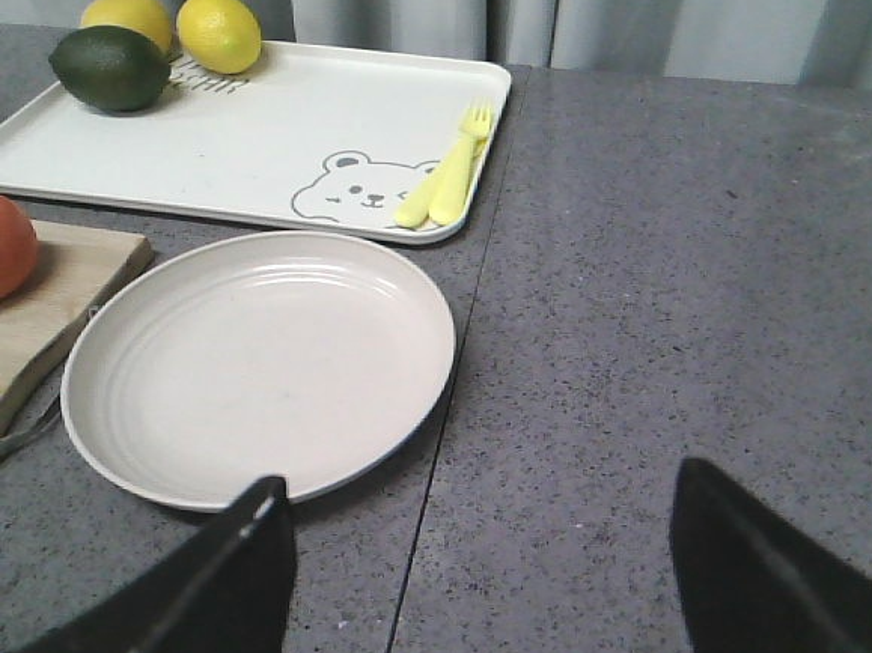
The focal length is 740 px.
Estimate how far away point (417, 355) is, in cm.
41.0
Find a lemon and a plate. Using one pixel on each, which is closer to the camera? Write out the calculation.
Lemon: pixel (219, 29), depth ≈ 62.6 cm
Plate: pixel (279, 352), depth ≈ 42.2 cm
Depths: 42.2 < 62.6
Closer to the camera: plate
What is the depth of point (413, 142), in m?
0.593
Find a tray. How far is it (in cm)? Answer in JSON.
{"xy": [276, 145], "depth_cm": 58.7}
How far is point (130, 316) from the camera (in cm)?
41.7
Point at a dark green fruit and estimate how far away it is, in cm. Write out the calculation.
Pixel: (112, 66)
Edges: (91, 104), (128, 29)
Size in pixels = √((128 − 91)² + (104 − 29)²) = 84 px
True size ≈ 6.6 cm
Distance = focal length × true size ÷ size in pixels = 740 × 6.6 ÷ 84 = 58.1 cm
